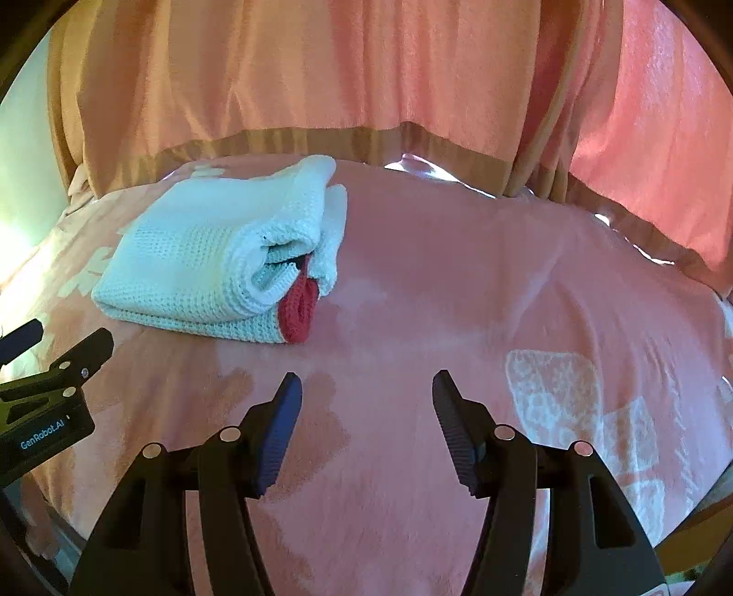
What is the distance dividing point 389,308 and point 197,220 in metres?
0.195

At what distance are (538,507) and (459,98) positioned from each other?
1.698 feet

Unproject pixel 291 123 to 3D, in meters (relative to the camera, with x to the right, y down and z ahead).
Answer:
(-0.137, -0.336, 0.424)

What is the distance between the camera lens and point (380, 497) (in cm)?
14.6

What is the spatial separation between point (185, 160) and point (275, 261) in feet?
1.603

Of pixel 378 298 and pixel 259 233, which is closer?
pixel 259 233

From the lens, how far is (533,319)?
25.6 cm

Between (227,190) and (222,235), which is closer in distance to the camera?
(222,235)

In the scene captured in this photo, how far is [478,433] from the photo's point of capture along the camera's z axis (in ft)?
0.246

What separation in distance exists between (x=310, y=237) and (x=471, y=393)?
0.168m

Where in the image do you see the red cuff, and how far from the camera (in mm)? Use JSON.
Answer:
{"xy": [299, 312], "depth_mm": 212}

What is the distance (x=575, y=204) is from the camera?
1.554 ft

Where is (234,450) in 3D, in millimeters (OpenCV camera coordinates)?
(-38, 40, 67)

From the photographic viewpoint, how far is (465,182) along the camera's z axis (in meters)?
0.464

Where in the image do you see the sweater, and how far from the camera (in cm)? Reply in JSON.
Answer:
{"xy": [220, 262], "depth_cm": 16.6}

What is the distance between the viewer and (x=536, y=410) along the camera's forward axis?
190 millimetres

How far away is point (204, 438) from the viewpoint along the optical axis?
0.156 metres

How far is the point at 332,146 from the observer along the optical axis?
1.540 feet

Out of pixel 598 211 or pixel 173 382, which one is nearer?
pixel 173 382
